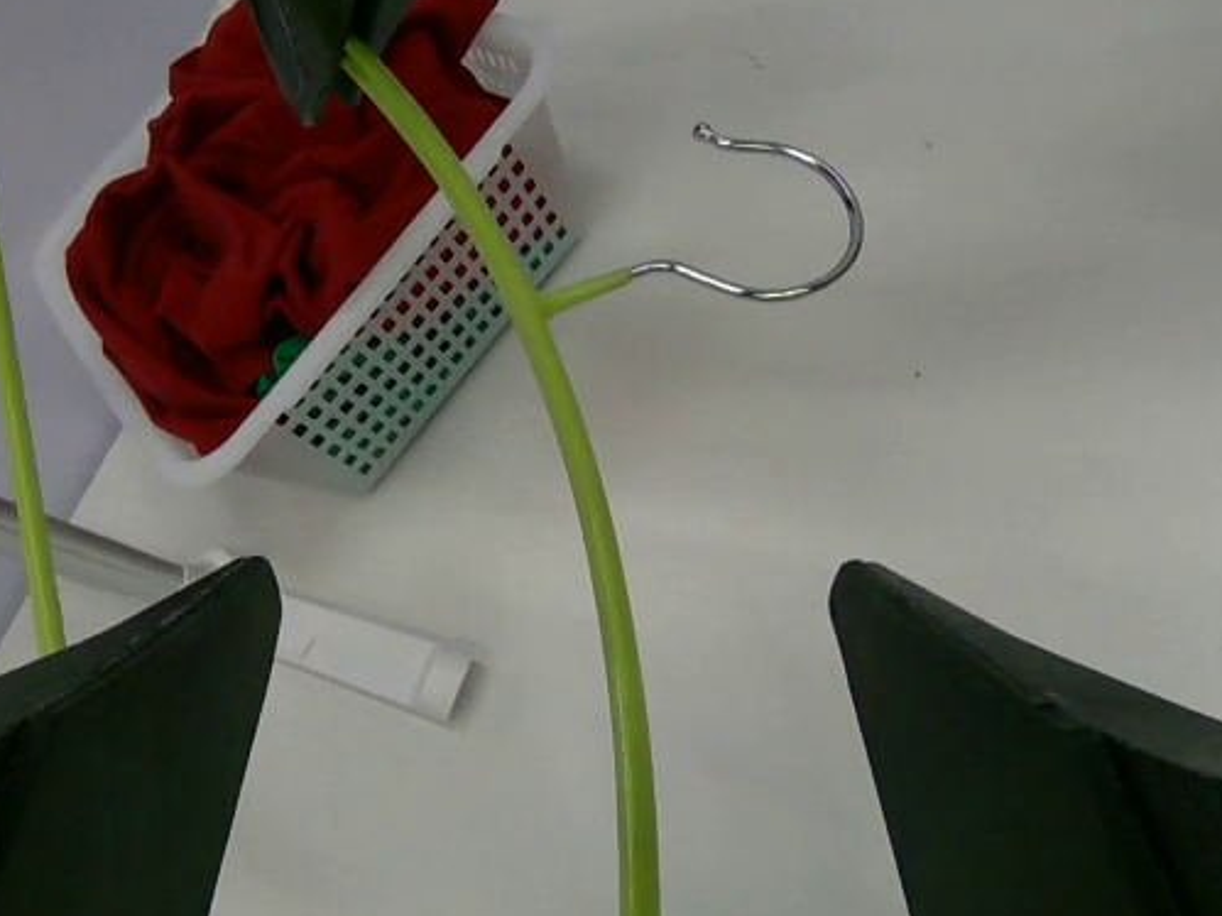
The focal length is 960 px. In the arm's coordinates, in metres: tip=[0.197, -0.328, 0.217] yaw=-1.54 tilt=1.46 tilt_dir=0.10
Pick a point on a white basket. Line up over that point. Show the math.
White basket: pixel (422, 317)
Going straight down, the gripper lands at: (906, 838)
Gap right in the image ≈ -0.164 m
Gap up in the image ≈ 0.235 m
Image right, in the arm's axes = (cos(yaw), sin(yaw)) = (cos(-1.54), sin(-1.54)) = (0.031, -1.000)
Image up, in the arm's axes = (-sin(yaw), cos(yaw)) = (1.000, 0.031)
Move = gap right × image right + gap up × image up = -0.164 × (0.031, -1.000) + 0.235 × (1.000, 0.031) = (0.230, 0.171) m
Goal = tip + move = (0.197, -0.328) + (0.230, 0.171) = (0.427, -0.157) m
Distance to move = √(0.230² + 0.171²) = 0.287 m
Lined up already (within 0.02 m)? 0.287 ≥ 0.02, so no
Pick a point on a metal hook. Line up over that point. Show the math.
Metal hook: pixel (706, 133)
Going straight down, the gripper lands at: (906, 838)
Gap right in the image ≈ -0.036 m
Gap up in the image ≈ 0.345 m
Image right, in the arm's axes = (cos(yaw), sin(yaw)) = (cos(-1.54), sin(-1.54)) = (0.031, -1.000)
Image up, in the arm's axes = (-sin(yaw), cos(yaw)) = (1.000, 0.031)
Move = gap right × image right + gap up × image up = -0.036 × (0.031, -1.000) + 0.345 × (1.000, 0.031) = (0.344, 0.047) m
Goal = tip + move = (0.197, -0.328) + (0.344, 0.047) = (0.541, -0.281) m
Distance to move = √(0.344² + 0.047²) = 0.347 m
Lined up already (within 0.02 m)? 0.347 ≥ 0.02, so no
